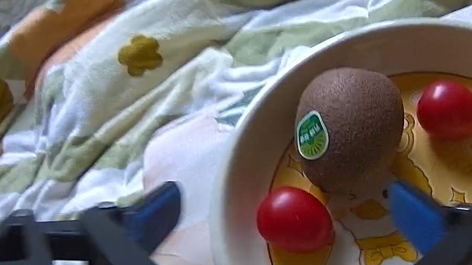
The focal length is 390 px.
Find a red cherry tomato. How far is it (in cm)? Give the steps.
Position in the image: (292, 220)
Endpoints: (259, 206), (333, 235)
Size in the image = sqrt((333 - 259)^2 + (235 - 206)^2) = 79 px
Physical size: about 3.5 cm
Distance from the camera = focal length * physical size / size in the image = 390 * 3.5 / 79 = 17.3 cm
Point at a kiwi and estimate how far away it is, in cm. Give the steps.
Position in the image: (357, 104)
Endpoints: (347, 191), (351, 68)
Size in the image = sqrt((351 - 347)^2 + (191 - 68)^2) = 123 px
Physical size: about 5.6 cm
Distance from the camera = focal length * physical size / size in the image = 390 * 5.6 / 123 = 17.8 cm
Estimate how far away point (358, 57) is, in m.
0.210
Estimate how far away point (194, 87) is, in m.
0.508
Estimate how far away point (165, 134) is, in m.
0.250
